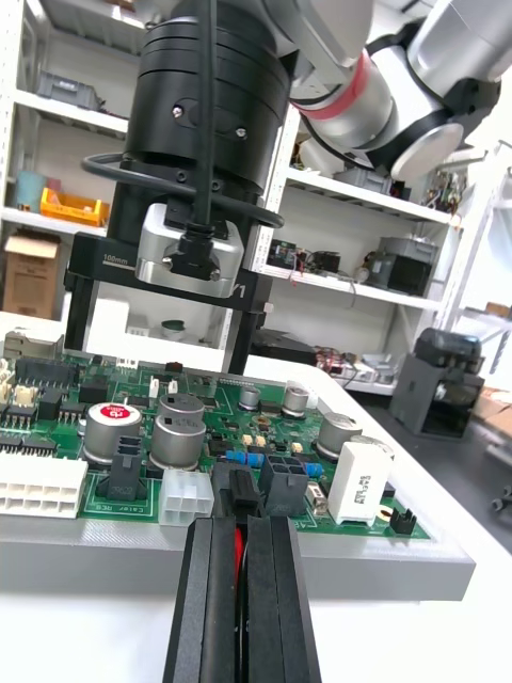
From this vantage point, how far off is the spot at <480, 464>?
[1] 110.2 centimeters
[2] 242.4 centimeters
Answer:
2
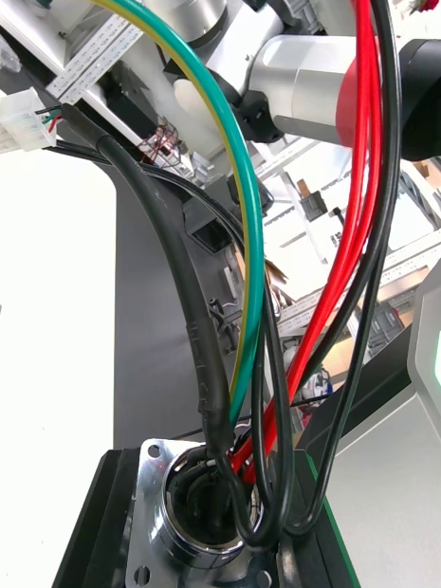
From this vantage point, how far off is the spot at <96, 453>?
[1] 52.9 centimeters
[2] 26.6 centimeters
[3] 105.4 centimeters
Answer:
1
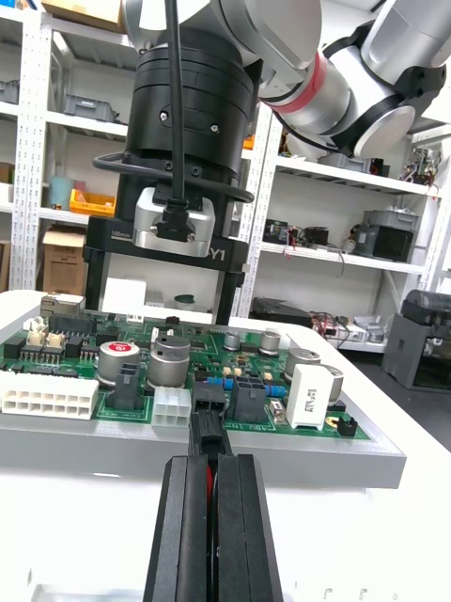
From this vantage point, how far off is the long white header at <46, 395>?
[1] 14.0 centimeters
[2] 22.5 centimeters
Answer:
1
